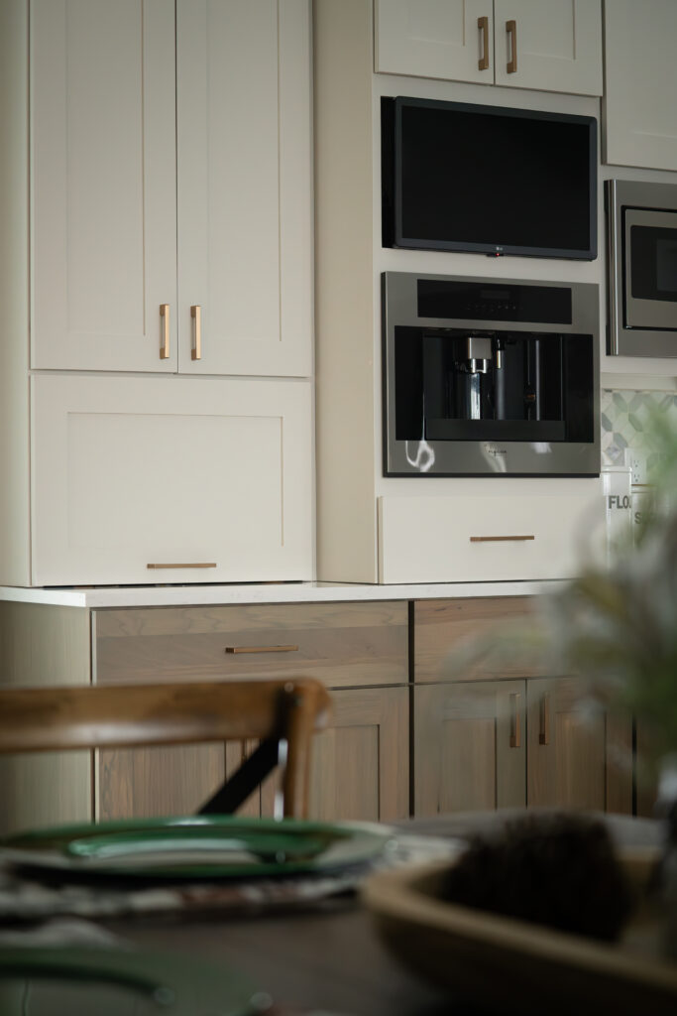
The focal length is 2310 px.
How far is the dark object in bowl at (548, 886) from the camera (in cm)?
160.6
